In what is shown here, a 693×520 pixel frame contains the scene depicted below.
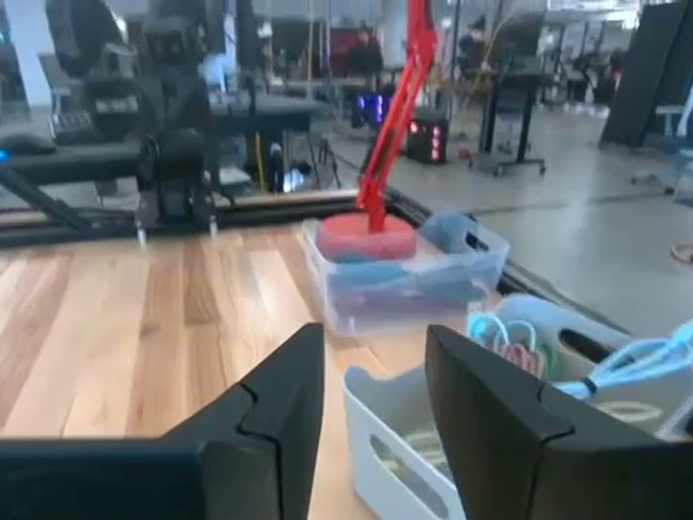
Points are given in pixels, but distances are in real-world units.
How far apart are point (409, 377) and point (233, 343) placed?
0.637ft

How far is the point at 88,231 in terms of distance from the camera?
667 mm

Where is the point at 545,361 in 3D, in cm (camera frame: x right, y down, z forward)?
(14.4, 7.4, 34.4)

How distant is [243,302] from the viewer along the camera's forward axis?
513 millimetres

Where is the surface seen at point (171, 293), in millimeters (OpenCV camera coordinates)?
(-200, 39, 527)

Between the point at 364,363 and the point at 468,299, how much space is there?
0.132 m

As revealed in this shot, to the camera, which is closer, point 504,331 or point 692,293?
point 504,331

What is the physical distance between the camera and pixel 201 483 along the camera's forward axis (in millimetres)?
35

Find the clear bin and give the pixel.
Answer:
[403,282]

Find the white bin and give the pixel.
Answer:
(377, 451)

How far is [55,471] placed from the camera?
3.4 centimetres

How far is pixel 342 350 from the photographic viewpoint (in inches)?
17.12

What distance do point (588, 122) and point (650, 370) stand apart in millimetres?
6459

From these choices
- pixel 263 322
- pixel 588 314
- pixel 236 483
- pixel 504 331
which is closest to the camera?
pixel 236 483

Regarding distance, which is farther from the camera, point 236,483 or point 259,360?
point 259,360

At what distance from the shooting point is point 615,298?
8.027 feet

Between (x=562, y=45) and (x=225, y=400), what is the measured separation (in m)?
6.487

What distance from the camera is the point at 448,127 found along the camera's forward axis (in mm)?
5016

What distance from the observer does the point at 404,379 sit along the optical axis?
0.314m
